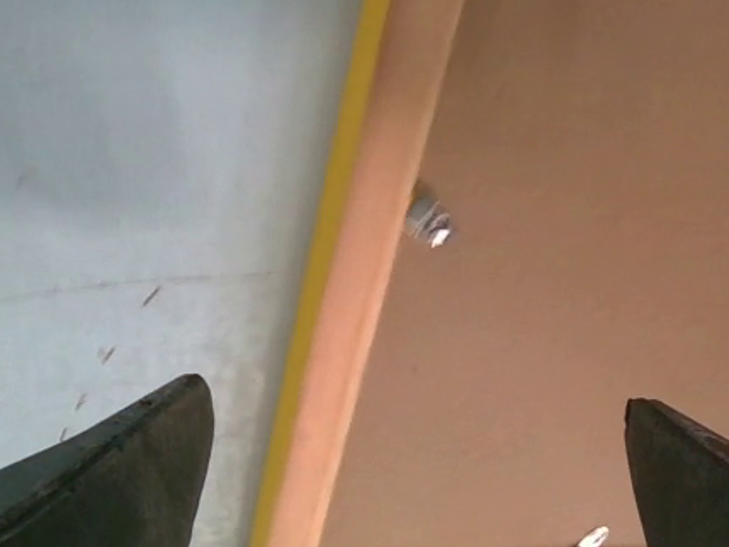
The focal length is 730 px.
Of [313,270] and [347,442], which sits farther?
[347,442]

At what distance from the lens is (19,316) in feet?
0.578

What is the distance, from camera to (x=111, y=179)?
0.549ft

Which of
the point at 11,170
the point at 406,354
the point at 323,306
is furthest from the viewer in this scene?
the point at 406,354

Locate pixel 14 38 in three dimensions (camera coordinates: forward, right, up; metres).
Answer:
(0.152, -0.068, 0.046)

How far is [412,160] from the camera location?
0.575 feet

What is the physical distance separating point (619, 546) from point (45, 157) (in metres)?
0.234

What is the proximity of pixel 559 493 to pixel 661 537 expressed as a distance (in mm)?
131

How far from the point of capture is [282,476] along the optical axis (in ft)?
0.665

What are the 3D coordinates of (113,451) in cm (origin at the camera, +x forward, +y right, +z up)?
(11.4, -3.8, -2.8)

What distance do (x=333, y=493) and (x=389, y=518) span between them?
0.024 meters

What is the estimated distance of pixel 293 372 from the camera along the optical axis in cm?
19.4

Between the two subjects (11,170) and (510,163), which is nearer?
(11,170)

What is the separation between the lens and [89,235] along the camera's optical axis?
17.1 cm

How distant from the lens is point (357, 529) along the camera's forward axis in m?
0.228

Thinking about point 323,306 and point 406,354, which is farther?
point 406,354

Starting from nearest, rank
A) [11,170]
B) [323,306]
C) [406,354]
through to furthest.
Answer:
[11,170] → [323,306] → [406,354]

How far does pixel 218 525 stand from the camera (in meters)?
0.218

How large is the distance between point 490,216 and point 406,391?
5.6 centimetres

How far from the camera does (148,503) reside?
12.0 cm

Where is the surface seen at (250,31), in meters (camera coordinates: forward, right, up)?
(0.161, -0.023, 0.051)

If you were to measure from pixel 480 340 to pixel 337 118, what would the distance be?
0.251 feet

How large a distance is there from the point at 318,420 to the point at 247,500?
0.130 feet
